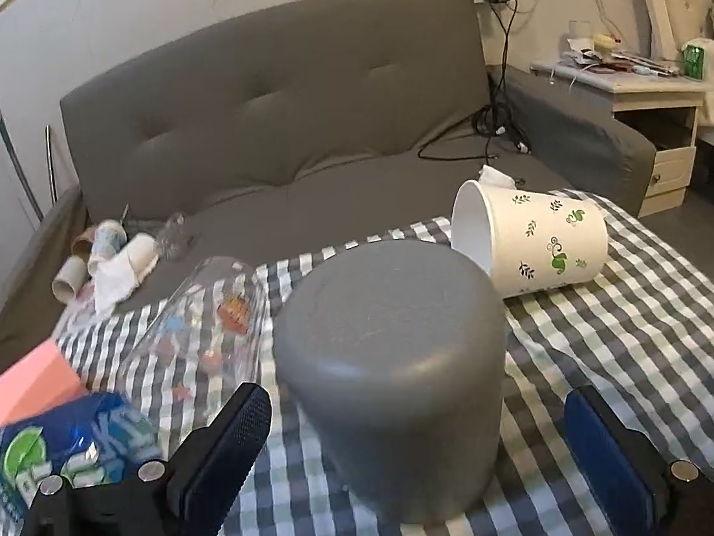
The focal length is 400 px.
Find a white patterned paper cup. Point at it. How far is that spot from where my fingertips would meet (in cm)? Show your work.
Where the fingertips would meet: at (416, 383), depth ≈ 13.1 cm
White patterned paper cup: at (530, 241), depth ≈ 20.4 cm
Ahead = object depth - fingertip depth = 20.4 - 13.1 = 7.3 cm
Right of the fingertips ≈ 6.0 cm
Down from the fingertips ≈ -5.5 cm
Total distance = √(ahead² + right² + down²) = √(7.3² + 6.0² + (-5.5)²) = 10.9 cm
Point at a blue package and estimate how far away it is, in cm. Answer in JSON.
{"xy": [99, 457], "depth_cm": 11.6}
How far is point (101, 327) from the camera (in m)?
0.267
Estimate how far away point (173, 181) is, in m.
0.858
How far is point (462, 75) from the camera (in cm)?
94.6
